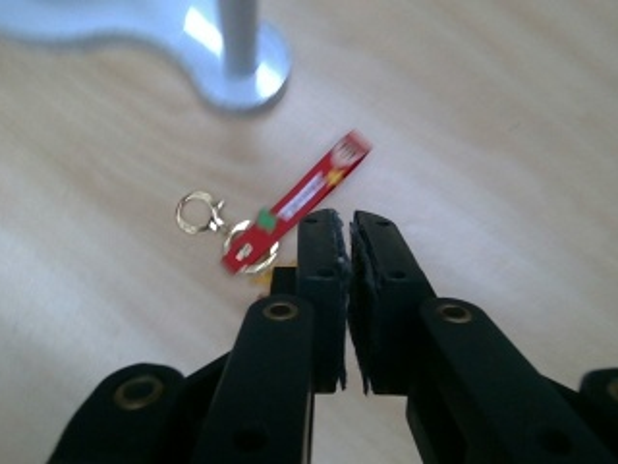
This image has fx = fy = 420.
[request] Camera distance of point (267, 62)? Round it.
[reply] 25 cm
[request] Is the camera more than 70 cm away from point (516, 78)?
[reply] Nope
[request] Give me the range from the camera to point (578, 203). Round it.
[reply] 28 cm
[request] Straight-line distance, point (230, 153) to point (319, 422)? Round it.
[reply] 17 cm
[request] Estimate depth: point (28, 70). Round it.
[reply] 25 cm
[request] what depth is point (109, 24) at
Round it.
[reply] 24 cm
